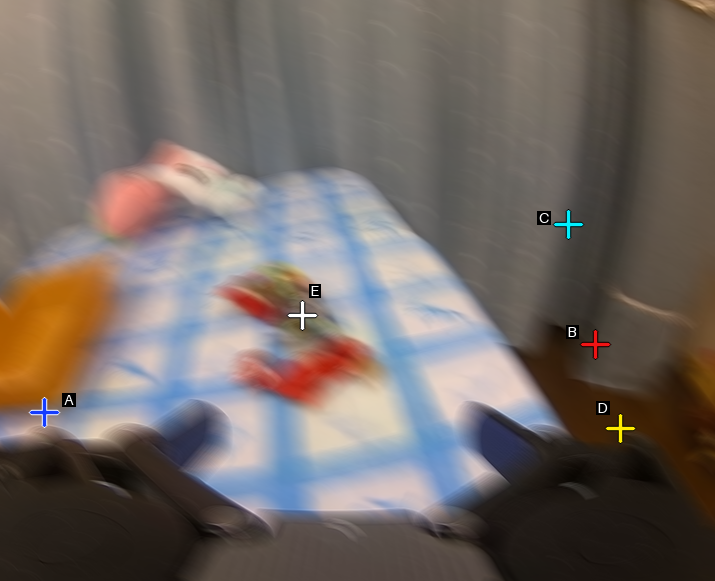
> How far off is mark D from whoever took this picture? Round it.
~1.06 m.
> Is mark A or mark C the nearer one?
Mark A.
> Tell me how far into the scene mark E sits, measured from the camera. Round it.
~0.39 m.
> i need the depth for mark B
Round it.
~1.22 m.
